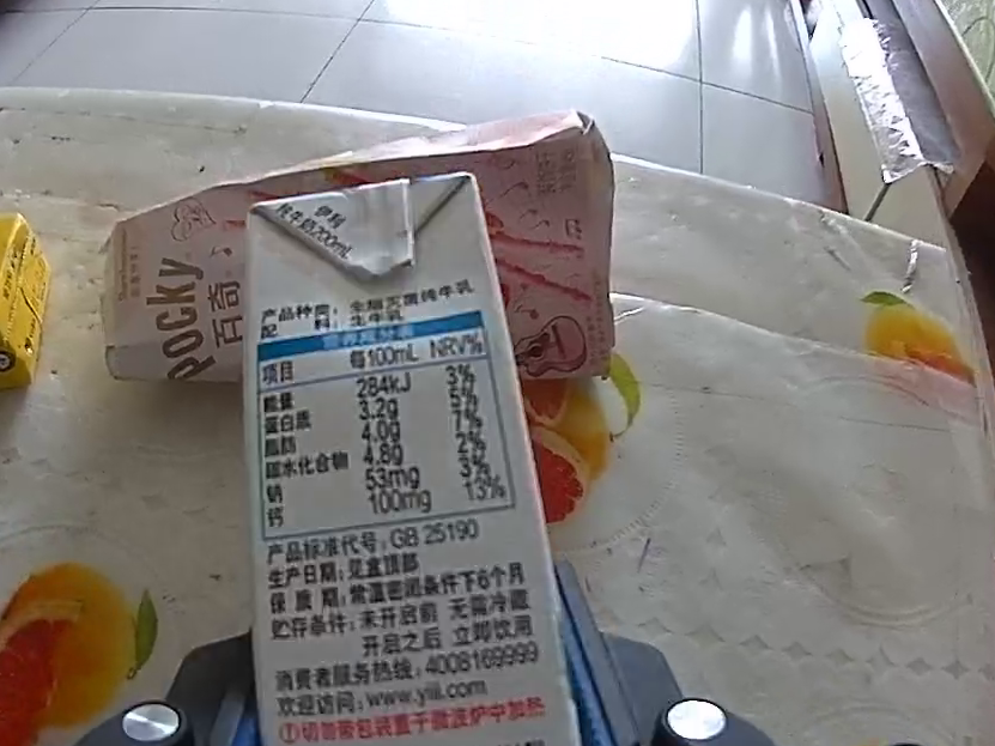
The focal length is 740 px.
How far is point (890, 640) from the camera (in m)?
0.19
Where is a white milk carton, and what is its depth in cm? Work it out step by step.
Pixel: (406, 557)
Edge pixels: (252, 590), (550, 556)
Size in pixels = sqrt((550 - 252)^2 + (590 - 556)^2) = 300 px
Physical size: about 3.6 cm
Distance from the camera = focal length * physical size / size in pixels = 740 * 3.6 / 300 = 8.9 cm
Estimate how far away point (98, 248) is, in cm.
27.5
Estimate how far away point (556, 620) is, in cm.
8.0
